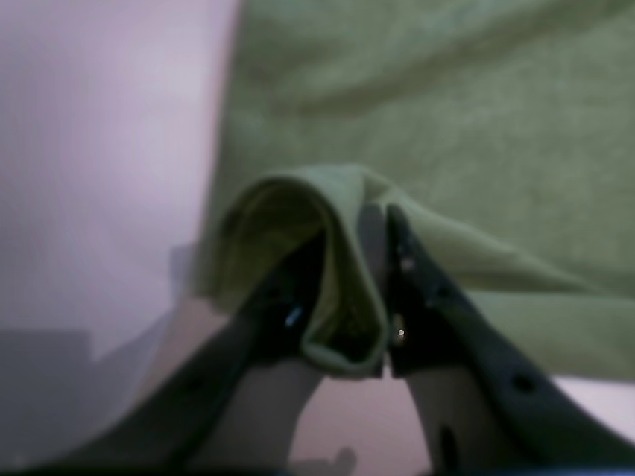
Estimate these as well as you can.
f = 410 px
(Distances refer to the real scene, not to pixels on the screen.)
| direct distance the point at (569, 200)–the point at (624, 94) | 0.064 meters |
| est. distance the point at (545, 170) to the point at (216, 136) | 0.143 meters |
| estimated depth of the point at (545, 170) | 0.174 meters |
| the point at (116, 121) to the point at (488, 111) dist | 0.155 meters |
| the point at (216, 136) camera depth | 0.170 meters |
| depth reading for the point at (116, 121) | 0.168 meters |
